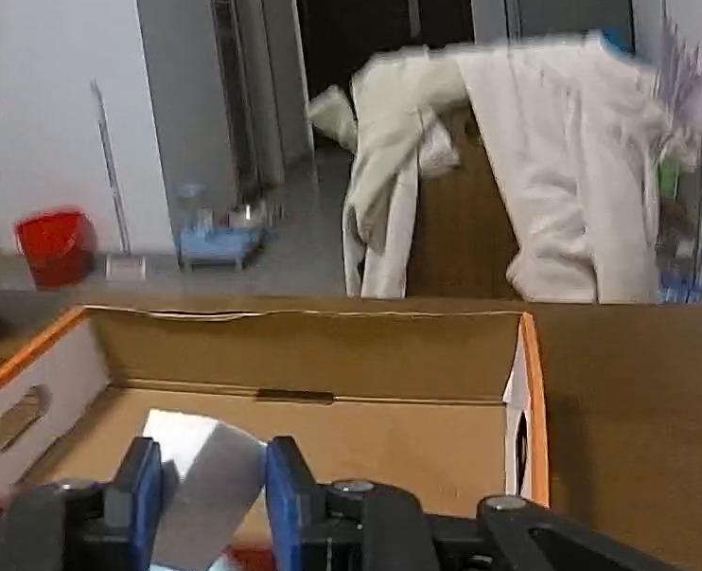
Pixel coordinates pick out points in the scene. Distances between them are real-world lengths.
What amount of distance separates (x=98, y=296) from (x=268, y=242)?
8.294 ft

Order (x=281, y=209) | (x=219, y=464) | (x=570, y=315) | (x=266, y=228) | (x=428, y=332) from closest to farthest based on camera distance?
(x=219, y=464) → (x=428, y=332) → (x=570, y=315) → (x=266, y=228) → (x=281, y=209)

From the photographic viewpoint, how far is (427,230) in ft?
3.77

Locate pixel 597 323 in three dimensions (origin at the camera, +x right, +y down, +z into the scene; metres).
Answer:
(0.216, 0.032, 0.586)

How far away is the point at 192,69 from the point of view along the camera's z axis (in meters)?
3.11

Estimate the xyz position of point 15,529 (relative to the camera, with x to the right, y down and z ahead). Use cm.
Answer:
(-4.1, 3.1, 7.8)

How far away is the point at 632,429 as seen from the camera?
0.44 m

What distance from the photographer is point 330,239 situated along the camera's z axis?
3.25 metres

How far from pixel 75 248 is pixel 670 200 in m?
2.34

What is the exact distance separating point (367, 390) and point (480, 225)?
0.69 meters

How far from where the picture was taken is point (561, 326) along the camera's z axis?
58.6 centimetres

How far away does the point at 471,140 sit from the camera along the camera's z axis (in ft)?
3.64

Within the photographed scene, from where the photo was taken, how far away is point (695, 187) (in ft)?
6.27

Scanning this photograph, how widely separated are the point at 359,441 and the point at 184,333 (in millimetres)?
154

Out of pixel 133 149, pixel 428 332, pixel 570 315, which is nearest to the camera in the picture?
pixel 428 332

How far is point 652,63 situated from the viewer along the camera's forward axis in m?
2.42

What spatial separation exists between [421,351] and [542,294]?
0.65 meters

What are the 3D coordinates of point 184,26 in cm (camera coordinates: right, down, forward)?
(-72.6, -118.9, 301.2)

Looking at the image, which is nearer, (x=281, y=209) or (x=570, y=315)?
(x=570, y=315)

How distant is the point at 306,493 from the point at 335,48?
4810 millimetres

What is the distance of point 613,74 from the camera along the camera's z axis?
1.00m

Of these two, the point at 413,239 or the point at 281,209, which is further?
the point at 281,209
